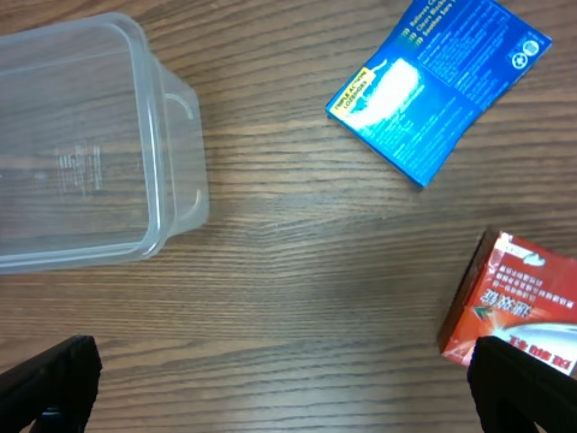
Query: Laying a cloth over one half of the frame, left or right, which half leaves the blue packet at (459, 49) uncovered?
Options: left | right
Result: left
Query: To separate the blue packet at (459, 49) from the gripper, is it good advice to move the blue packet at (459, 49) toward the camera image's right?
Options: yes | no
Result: yes
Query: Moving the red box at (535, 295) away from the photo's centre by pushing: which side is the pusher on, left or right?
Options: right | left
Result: left
